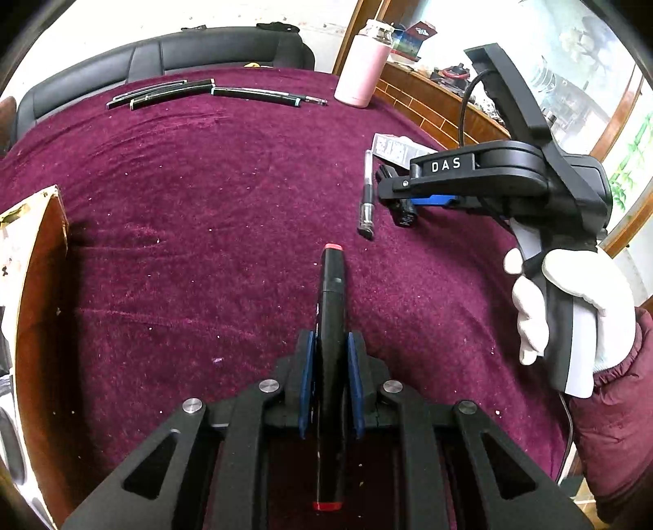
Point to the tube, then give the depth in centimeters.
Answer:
[404, 216], 20.4 centimeters

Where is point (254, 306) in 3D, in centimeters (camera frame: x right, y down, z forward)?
(-4.0, 1.7, 13.4)

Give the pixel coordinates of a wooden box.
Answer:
[37, 285]

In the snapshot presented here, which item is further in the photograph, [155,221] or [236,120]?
[236,120]

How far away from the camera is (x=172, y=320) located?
0.115 m

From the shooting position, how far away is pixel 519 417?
0.132 m

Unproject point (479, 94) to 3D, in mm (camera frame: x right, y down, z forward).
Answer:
(637, -760, 689)

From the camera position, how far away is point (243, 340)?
0.122 meters

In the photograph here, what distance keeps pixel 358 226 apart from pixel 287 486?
0.177 metres

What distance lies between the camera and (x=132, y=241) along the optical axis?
131 millimetres

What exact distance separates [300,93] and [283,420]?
479 millimetres

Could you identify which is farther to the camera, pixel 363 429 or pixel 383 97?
pixel 383 97

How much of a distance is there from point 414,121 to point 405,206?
0.963 metres

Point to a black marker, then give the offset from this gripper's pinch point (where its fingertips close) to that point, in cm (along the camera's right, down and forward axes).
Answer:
(333, 285), offset (0.4, -2.9, 1.0)

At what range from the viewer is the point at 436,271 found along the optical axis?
191 millimetres

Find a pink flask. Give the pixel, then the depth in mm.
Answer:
[361,69], 323 mm

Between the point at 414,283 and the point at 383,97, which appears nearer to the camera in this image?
the point at 414,283

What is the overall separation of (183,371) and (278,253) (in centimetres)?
9.2

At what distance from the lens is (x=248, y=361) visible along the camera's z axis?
0.116m

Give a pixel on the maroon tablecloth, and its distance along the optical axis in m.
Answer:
(204, 245), 0.146 m

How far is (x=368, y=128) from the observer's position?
33.2 cm

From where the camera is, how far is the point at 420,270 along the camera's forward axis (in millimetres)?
185
